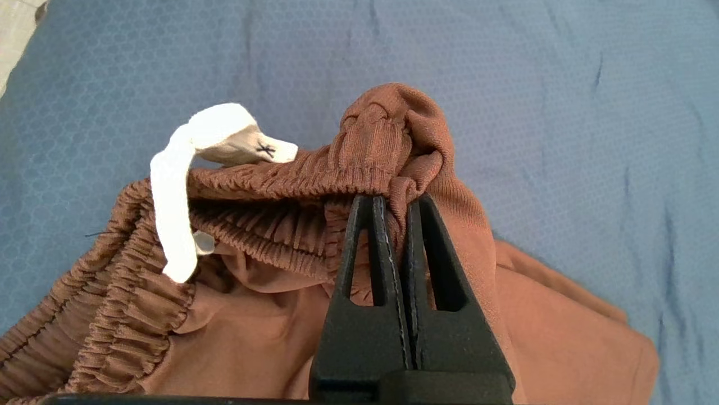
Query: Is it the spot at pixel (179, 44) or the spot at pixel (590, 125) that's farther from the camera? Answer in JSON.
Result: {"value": "spot at pixel (590, 125)"}
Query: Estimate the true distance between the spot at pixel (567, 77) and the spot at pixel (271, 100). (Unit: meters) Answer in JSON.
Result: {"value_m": 0.289}
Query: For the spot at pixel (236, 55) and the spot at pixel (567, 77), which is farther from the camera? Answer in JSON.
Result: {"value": "spot at pixel (567, 77)"}
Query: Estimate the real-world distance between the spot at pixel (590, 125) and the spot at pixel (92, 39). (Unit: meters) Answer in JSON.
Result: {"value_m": 0.416}
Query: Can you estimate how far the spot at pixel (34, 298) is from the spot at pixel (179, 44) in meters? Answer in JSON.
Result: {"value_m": 0.170}
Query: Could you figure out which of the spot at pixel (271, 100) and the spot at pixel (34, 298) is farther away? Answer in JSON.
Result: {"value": "spot at pixel (271, 100)"}
